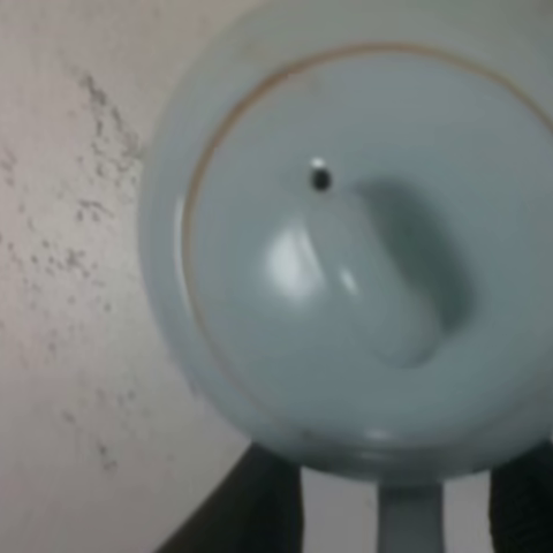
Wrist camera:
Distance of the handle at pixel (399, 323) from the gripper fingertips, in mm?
52mm
